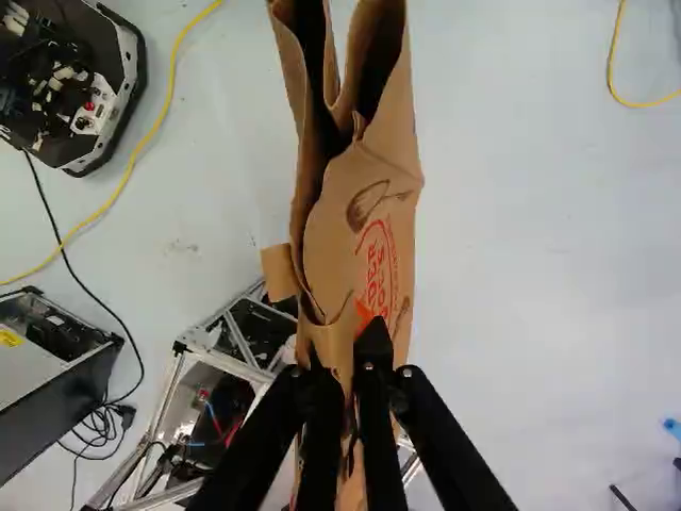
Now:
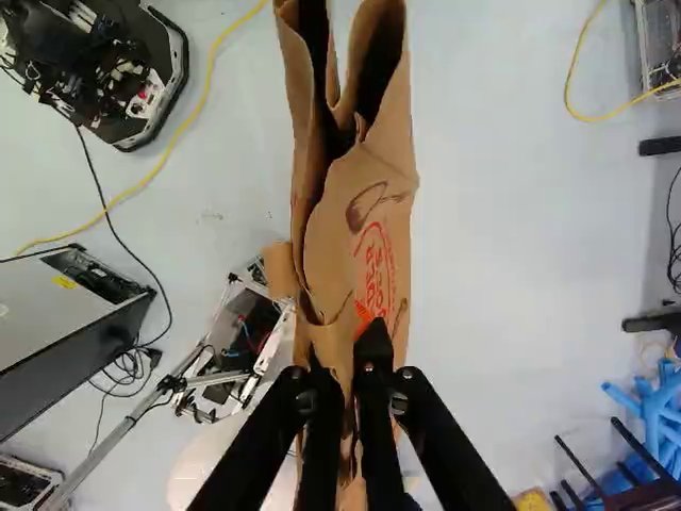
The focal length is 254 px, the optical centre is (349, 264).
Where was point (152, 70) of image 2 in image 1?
[99, 76]
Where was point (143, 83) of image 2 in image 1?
[86, 91]
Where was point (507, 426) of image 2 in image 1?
[554, 480]
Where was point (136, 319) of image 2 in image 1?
[103, 372]
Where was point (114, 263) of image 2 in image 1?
[74, 308]
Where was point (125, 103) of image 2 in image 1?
[68, 118]
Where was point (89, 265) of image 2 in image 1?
[46, 311]
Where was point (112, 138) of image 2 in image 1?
[57, 161]
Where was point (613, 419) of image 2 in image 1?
[676, 461]
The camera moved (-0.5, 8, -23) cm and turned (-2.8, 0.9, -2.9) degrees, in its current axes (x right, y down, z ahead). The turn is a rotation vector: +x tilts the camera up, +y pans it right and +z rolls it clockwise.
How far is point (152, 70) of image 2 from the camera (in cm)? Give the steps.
Same point in image 1: (99, 76)
Lens distortion: too large to triangulate
Depth by eye ≈ 93.1 cm
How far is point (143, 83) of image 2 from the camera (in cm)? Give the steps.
Same point in image 1: (86, 91)
Lens distortion: too large to triangulate
Depth by eye ≈ 93.4 cm
